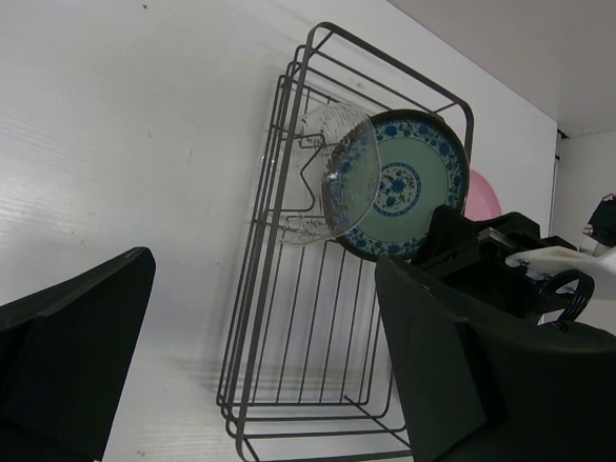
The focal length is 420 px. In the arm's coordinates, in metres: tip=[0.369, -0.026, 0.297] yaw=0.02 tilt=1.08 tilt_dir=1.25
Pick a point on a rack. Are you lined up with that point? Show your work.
Rack: pixel (305, 394)
Spot straight below the gripper: (113, 254)
Gap right in the image ≈ 0.226 m
Gap up in the image ≈ -0.165 m
Image right, in the arm's axes = (cos(yaw), sin(yaw)) = (cos(0.02), sin(0.02)) = (1.000, 0.020)
Image up, in the arm's axes = (-sin(yaw), cos(yaw)) = (-0.020, 1.000)
Move = gap right × image right + gap up × image up = 0.226 × (1.000, 0.020) + (-0.165) × (-0.020, 1.000) = (0.229, -0.160) m
New position = tip + move = (0.369, -0.026) + (0.229, -0.160) = (0.598, -0.186) m
Distance to move = √(0.229² + (-0.160)²) = 0.279 m
Lined up (within 0.02 m)? 0.279 ≥ 0.02, so no
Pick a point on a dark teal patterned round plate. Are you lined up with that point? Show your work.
Dark teal patterned round plate: pixel (422, 156)
Spot straight below the gripper: (113, 254)
Gap right in the image ≈ 0.261 m
Gap up in the image ≈ 0.102 m
Image right, in the arm's axes = (cos(yaw), sin(yaw)) = (cos(0.02), sin(0.02)) = (1.000, 0.020)
Image up, in the arm's axes = (-sin(yaw), cos(yaw)) = (-0.020, 1.000)
Move = gap right × image right + gap up × image up = 0.261 × (1.000, 0.020) + 0.102 × (-0.020, 1.000) = (0.259, 0.107) m
New position = tip + move = (0.369, -0.026) + (0.259, 0.107) = (0.628, 0.081) m
Distance to move = √(0.259² + 0.107²) = 0.280 m
Lined up (within 0.02 m)? 0.280 ≥ 0.02, so no
